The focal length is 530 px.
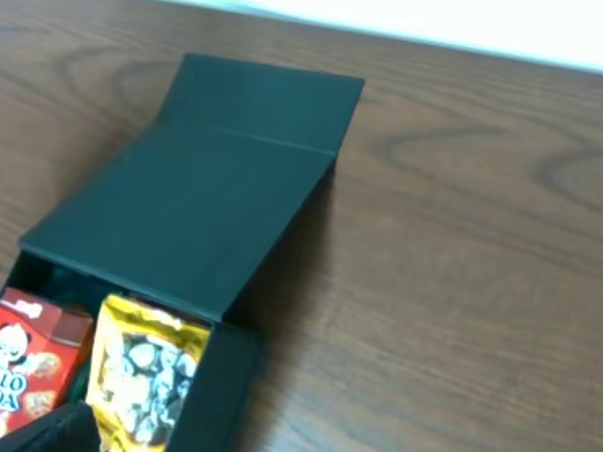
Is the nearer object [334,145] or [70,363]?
[70,363]

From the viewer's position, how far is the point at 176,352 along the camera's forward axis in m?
0.385

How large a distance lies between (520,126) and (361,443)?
0.275 meters

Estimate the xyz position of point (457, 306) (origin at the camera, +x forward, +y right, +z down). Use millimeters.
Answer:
(382, 117, 60)

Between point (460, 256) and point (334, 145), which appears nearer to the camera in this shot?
point (460, 256)

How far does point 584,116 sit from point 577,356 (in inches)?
7.33

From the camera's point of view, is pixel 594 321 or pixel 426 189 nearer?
pixel 594 321

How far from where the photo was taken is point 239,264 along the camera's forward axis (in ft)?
1.267

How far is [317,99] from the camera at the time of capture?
0.486m

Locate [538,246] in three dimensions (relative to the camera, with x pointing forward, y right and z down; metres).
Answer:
(0.376, 0.176, 0.015)

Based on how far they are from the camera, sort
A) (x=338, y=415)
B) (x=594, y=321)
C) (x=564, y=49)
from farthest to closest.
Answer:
(x=564, y=49)
(x=338, y=415)
(x=594, y=321)

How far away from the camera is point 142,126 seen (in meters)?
0.551

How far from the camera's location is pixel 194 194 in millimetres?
451

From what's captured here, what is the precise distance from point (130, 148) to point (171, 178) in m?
0.070

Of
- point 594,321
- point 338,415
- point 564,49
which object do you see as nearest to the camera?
point 594,321

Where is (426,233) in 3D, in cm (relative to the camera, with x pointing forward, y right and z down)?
(41.0, 9.9, 0.6)

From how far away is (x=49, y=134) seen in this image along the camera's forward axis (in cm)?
59.4

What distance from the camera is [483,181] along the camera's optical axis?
408 mm

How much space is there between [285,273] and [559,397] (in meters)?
0.227

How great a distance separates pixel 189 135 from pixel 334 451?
1.020 ft

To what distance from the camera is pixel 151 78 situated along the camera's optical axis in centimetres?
56.9

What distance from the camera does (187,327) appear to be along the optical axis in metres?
0.397

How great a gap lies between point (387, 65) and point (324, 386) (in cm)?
28.3
